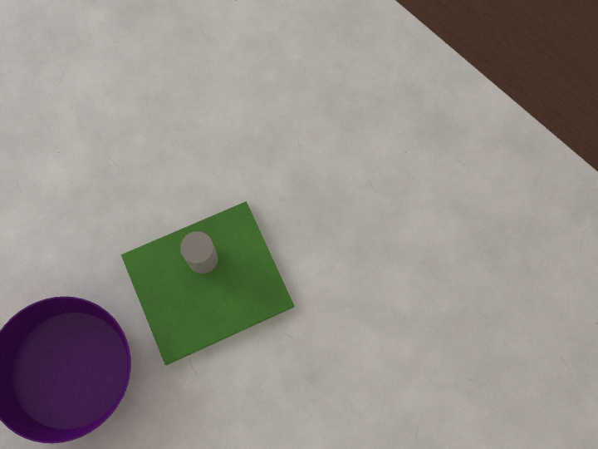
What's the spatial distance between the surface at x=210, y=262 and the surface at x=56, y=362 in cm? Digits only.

16

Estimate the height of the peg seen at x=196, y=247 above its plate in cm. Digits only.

5

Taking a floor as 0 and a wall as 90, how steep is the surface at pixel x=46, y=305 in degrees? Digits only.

77

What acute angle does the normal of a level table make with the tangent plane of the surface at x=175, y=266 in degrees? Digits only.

90

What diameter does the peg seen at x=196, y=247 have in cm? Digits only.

3

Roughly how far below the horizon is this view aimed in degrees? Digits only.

75

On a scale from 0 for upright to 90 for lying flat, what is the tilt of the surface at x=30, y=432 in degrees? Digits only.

13

